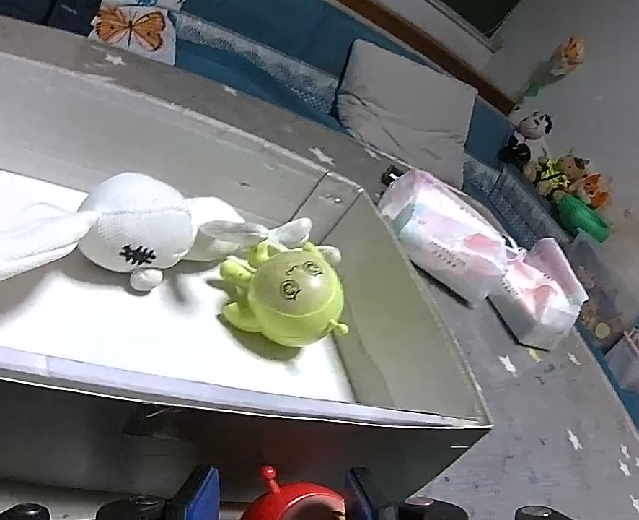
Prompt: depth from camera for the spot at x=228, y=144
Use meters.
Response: Roughly 0.300 m.

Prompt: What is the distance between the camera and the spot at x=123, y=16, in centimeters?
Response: Roughly 130.7 cm.

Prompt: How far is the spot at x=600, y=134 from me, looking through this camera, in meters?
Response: Roughly 2.237 m.

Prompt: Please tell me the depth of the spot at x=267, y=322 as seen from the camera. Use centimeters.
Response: Roughly 26.0 cm.

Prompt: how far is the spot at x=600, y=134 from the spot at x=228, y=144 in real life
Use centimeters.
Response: Roughly 243.6 cm.

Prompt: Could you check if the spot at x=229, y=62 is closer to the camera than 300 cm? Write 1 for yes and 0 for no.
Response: 1

